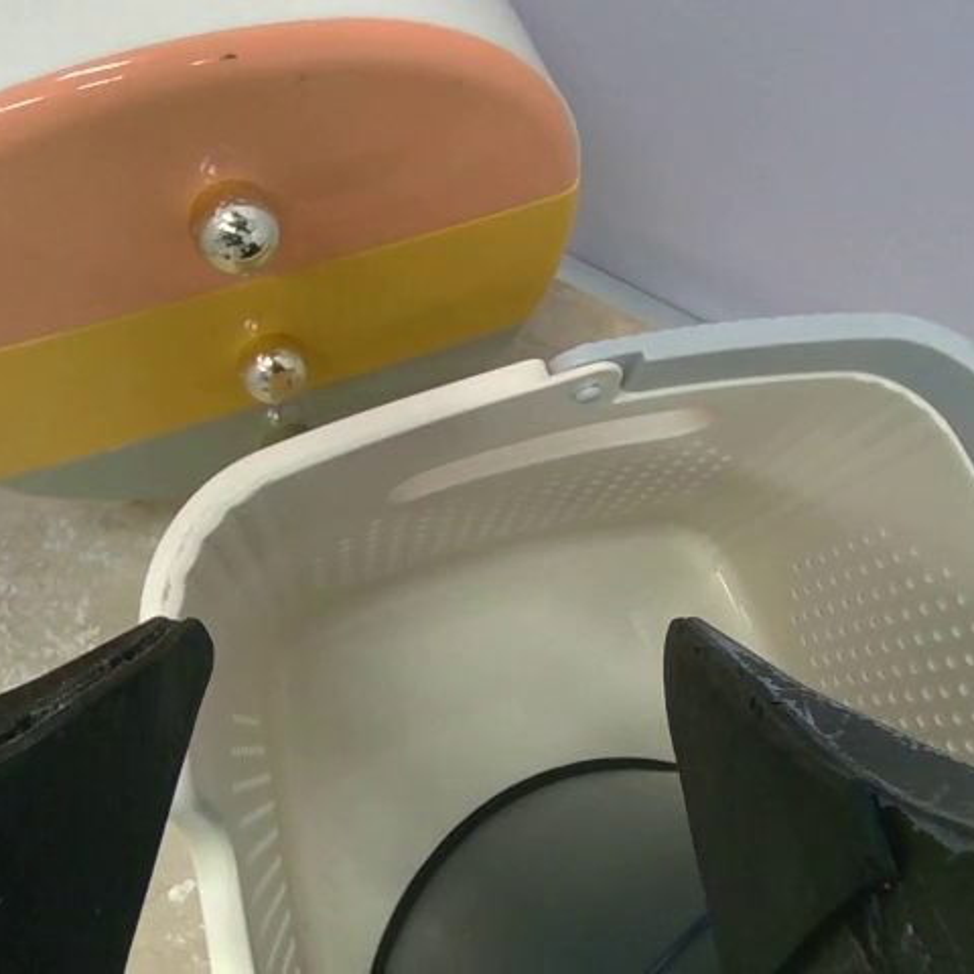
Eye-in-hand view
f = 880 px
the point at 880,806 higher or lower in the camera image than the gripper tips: Lower
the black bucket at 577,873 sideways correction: Right by 0.051m
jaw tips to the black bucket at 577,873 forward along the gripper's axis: 0.047m
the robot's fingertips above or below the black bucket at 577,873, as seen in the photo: Above
